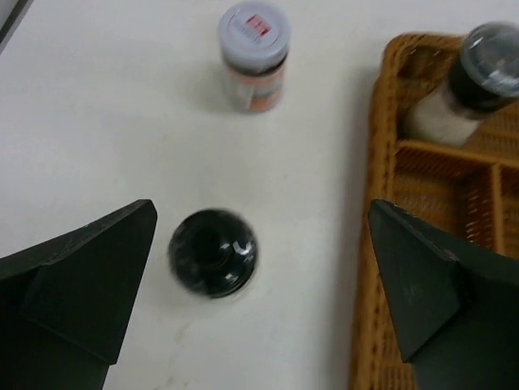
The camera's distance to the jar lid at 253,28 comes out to 0.313 meters.
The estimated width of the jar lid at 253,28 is 0.060 meters.
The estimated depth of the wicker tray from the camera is 0.365 meters.
